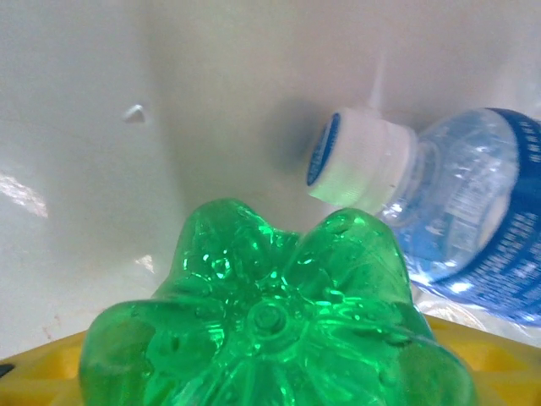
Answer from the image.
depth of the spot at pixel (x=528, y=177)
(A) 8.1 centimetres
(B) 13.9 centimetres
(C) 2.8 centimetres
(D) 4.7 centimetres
A
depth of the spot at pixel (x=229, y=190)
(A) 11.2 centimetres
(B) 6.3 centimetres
A
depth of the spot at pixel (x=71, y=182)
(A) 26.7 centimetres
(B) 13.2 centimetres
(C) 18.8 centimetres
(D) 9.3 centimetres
D
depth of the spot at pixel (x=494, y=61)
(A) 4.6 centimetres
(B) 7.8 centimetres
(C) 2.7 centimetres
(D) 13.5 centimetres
D
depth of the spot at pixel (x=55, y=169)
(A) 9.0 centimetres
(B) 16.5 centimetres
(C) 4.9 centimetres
A
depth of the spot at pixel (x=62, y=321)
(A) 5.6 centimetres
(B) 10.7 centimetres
B
